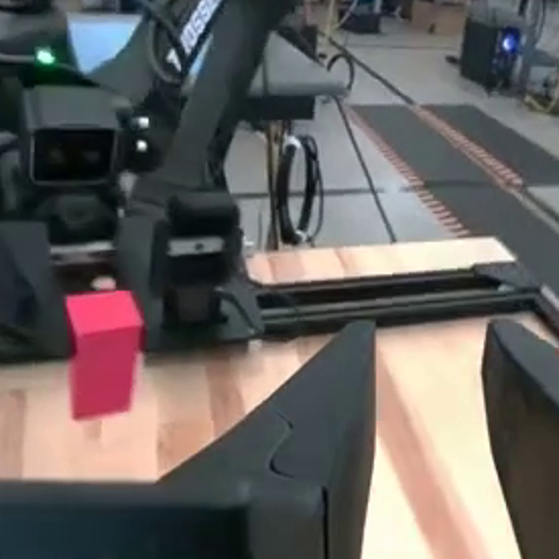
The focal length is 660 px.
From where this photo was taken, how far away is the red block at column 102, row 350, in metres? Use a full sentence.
In this image, the depth of the red block at column 102, row 350 is roughly 0.307 metres.
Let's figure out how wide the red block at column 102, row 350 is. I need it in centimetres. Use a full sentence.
Side to side, the width of the red block at column 102, row 350 is about 3.1 centimetres.
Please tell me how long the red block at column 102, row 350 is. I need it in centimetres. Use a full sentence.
In the real world, the longest dimension of the red block at column 102, row 350 is about 6.2 centimetres.
